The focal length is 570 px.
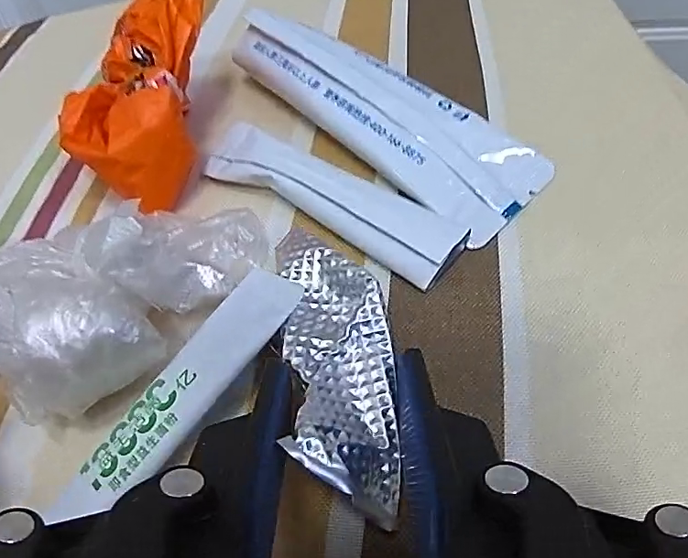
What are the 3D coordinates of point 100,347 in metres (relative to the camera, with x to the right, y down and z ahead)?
(-0.057, 0.017, 0.124)

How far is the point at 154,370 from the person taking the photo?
0.143 metres

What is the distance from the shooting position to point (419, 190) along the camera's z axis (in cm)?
16.4

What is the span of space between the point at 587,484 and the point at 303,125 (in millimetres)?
154

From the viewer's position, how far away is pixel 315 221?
0.172 metres

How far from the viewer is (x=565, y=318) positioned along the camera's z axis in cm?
13.9

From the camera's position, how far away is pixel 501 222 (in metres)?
0.158

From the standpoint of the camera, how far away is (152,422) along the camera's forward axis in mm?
128

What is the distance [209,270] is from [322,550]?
0.252 ft

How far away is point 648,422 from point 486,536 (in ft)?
0.225

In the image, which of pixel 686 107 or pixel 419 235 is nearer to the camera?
pixel 419 235

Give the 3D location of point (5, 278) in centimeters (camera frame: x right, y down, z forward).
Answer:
(-9.2, 0.1, 13.4)

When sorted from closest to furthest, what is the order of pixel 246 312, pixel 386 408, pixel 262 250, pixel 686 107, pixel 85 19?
pixel 386 408, pixel 246 312, pixel 262 250, pixel 686 107, pixel 85 19

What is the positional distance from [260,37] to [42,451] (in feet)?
0.556

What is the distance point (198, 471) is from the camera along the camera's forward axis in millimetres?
82

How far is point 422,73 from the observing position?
0.212 metres

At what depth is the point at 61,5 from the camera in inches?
17.06

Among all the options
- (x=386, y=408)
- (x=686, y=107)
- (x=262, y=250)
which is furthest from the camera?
(x=686, y=107)

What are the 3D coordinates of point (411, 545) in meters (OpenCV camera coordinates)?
(0.015, 0.058, 0.112)

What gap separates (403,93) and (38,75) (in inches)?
8.97

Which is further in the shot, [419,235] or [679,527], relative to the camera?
[419,235]

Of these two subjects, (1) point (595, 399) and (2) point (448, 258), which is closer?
(1) point (595, 399)

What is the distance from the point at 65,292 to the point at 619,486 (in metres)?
0.139
